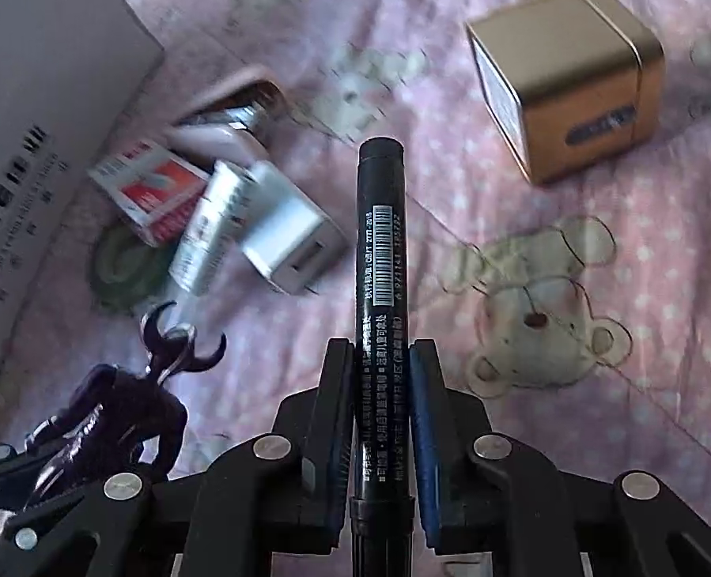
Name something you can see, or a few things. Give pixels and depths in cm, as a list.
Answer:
- black marker (380, 293): 12.4 cm

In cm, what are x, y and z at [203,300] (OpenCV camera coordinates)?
(-6.1, 0.6, 18.9)

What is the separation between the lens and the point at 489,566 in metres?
0.118

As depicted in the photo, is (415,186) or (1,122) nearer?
(415,186)

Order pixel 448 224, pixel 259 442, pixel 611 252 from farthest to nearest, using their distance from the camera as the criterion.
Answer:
1. pixel 448 224
2. pixel 611 252
3. pixel 259 442

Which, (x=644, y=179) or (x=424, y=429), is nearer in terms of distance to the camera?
(x=424, y=429)

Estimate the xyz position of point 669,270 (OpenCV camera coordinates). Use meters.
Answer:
(0.097, -0.003, 0.129)

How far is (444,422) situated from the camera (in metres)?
0.091

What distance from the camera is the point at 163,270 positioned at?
0.658ft

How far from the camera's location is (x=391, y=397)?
113 millimetres

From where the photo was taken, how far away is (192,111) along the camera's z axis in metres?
0.213

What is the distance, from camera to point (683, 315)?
0.122 meters

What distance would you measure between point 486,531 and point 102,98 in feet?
0.989

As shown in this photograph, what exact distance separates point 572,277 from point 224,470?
11.6 cm

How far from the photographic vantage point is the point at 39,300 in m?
0.232

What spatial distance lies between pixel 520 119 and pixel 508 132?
3.0cm

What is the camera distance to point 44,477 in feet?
0.381

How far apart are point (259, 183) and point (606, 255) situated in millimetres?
124
